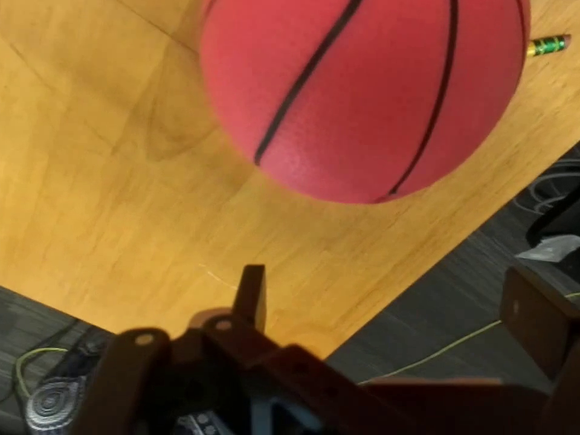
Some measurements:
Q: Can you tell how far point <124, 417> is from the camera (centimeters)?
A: 8.4 centimeters.
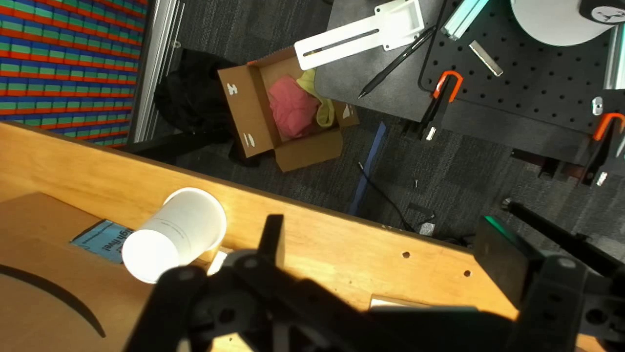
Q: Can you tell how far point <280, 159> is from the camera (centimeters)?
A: 111.4 centimeters.
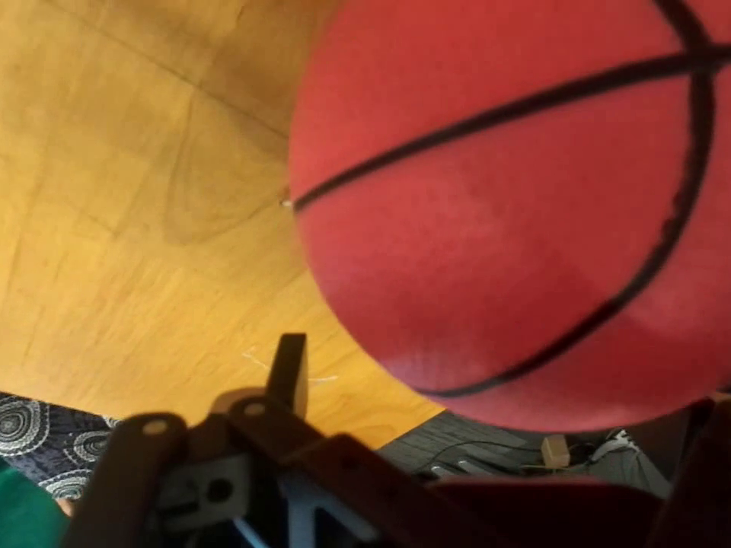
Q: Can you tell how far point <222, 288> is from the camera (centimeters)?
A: 24.5 centimeters.
